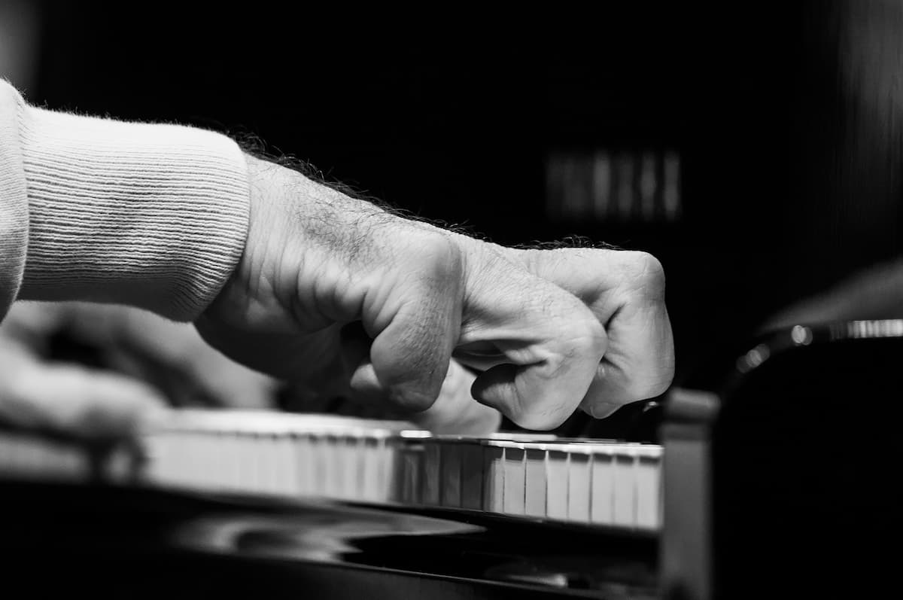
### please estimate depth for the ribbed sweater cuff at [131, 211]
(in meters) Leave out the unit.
0.48

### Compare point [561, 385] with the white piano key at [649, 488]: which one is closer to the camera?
white piano key at [649, 488]

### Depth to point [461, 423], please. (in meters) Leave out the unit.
0.56

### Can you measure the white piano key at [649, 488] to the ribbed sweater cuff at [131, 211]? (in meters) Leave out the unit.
0.20

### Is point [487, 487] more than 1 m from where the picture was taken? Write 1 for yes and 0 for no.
0

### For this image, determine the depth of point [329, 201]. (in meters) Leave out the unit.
0.48

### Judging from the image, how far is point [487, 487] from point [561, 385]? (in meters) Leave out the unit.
0.04

